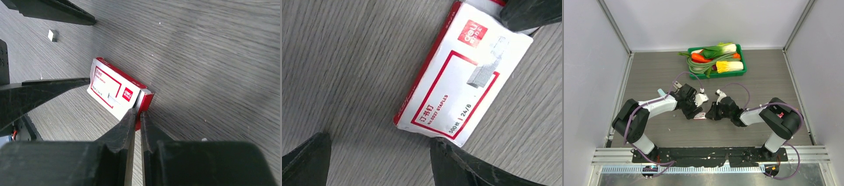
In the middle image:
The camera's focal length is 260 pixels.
Judging by the image, how wide do you think the red-and-white staple box at column 463, row 76 is (centimeters)? Answer: ~3.9 cm
Along its longest axis, how long is the red-and-white staple box at column 463, row 76 (centimeters)? Answer: ~7.3 cm
Could you estimate how far the red-and-white staple box at column 463, row 76 is from the camera (centimeters)? Answer: ~12.3 cm
